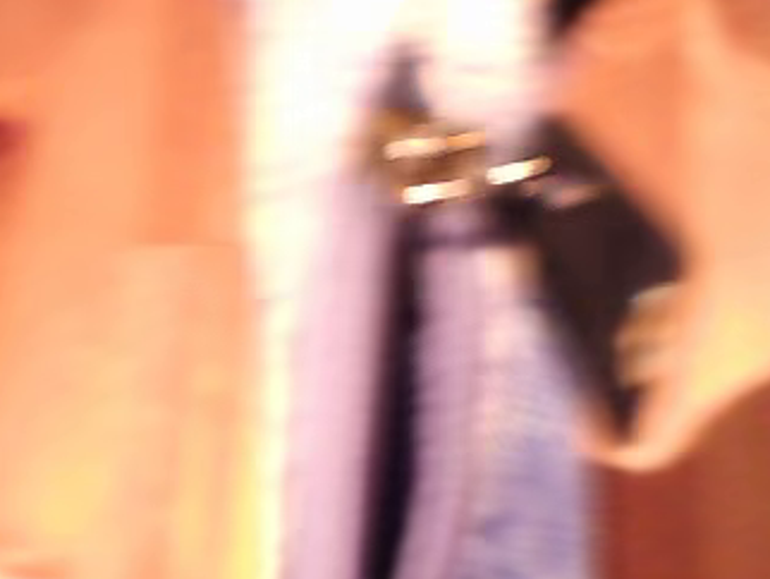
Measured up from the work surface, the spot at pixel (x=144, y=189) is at 0.000 meters.
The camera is 0.308 meters above the work surface.
